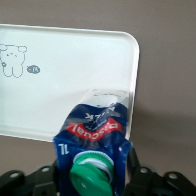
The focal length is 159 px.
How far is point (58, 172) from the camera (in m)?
0.121
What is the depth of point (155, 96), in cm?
29.5
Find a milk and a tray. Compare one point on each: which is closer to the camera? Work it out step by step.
Milk: at (93, 130), depth ≈ 13.5 cm
Tray: at (52, 90), depth ≈ 31.1 cm
Comparison: 13.5 < 31.1
Closer to the camera: milk
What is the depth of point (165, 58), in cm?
28.4
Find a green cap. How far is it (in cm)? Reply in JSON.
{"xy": [91, 178], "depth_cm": 10.7}
